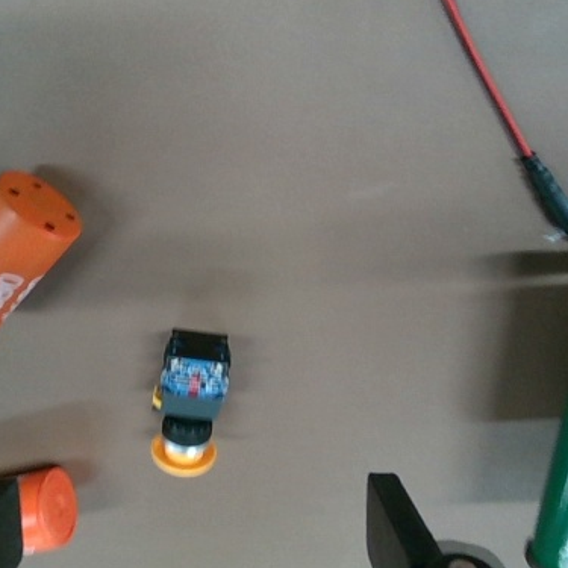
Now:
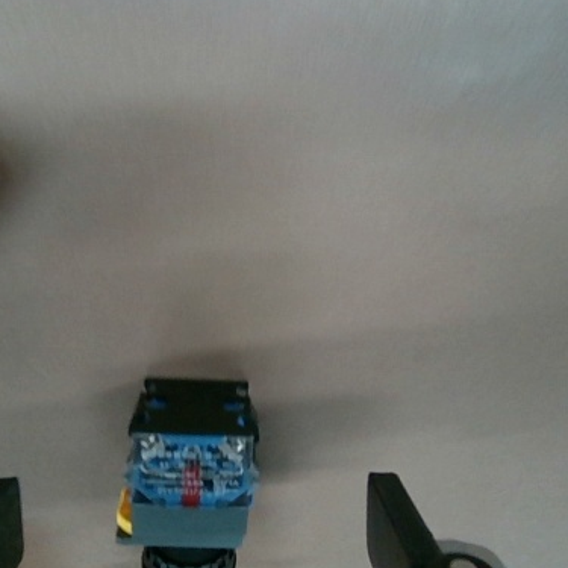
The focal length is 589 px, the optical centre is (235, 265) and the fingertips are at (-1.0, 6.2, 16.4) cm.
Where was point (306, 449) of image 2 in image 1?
[255, 374]
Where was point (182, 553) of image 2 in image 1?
[185, 418]
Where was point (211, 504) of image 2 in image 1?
[203, 397]
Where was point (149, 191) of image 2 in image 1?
[187, 234]
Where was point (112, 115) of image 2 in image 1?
[173, 195]
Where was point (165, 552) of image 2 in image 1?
[176, 417]
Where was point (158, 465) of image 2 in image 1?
[178, 373]
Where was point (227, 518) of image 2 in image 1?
[211, 406]
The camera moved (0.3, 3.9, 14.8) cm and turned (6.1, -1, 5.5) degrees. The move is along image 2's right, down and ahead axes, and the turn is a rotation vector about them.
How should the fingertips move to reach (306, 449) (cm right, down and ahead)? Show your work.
Match in image 1: (255, 374)
Lens distortion: small
Without the rotation = (255, 374) rotated by (-6.1, 1, -5.5) degrees = (280, 437)
Parallax in x = 280 - 306 = -26 px
Pixels from centre = 280 - 235 = 45 px
Depth = (focal length × move right - pixels from centre × move ahead) / parallax = (589 × 0.3 - 45 × 14.8) / (-26) = (176.7 - 666) / (-26) = -489.3 / (-26) = 18.8 cm
Right of the camera = (x - centre x) × depth / focal length = (306 - 235) × 18.8 / 589 = 2.3 cm
Down from the camera = (y - centre y) × depth / focal length = (449 - 265) × 18.8 / 589 = 5.9 cm
Offset = (right, down, depth) - fingertips = (2.3, 5.9, 18.8) - (-1.0, 6.2, 16.4) = (3.3, -0.3, 2.4) cm
If I closed now, would that point be between the fingertips? no
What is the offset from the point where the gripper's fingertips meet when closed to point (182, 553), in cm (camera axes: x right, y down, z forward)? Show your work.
Match in image 1: (185, 418)
Lens distortion: small
Without the rotation = (185, 418) rotated by (-6.1, 1, -5.5) degrees = (212, 491)
Parallax in y = 491 - 553 = -62 px
Pixels from centre = 491 - 265 = 226 px
Depth = (focal length × move down - pixels from centre × move ahead) / parallax = (589 × 3.9 - 226 × 14.8) / (-62) = (2297.1 - 3344.8) / (-62) = -1047.7 / (-62) = 16.9 cm
Right of the camera = (x - centre x) × depth / focal length = (182 - 235) × 16.9 / 589 = -1.5 cm
Down from the camera = (y - centre y) × depth / focal length = (553 - 265) × 16.9 / 589 = 8.3 cm
Offset = (right, down, depth) - fingertips = (-1.5, 8.3, 16.9) - (-1.0, 6.2, 16.4) = (-0.5, 2.1, 0.5) cm
If I closed now, would that point be between the fingertips? no
